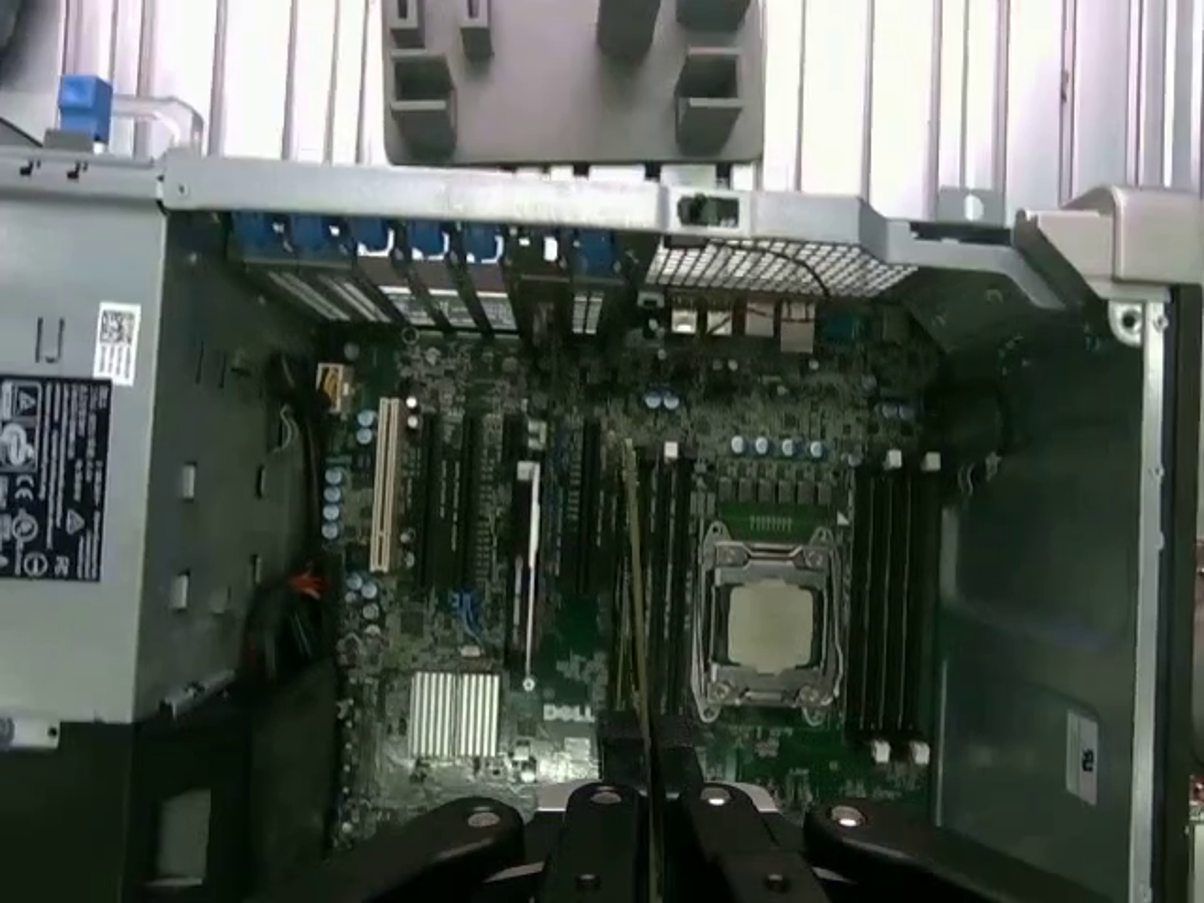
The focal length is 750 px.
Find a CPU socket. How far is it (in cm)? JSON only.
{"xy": [766, 653], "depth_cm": 37.8}
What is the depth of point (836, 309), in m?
0.377
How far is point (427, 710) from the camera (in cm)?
36.8
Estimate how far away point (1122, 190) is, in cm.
25.0
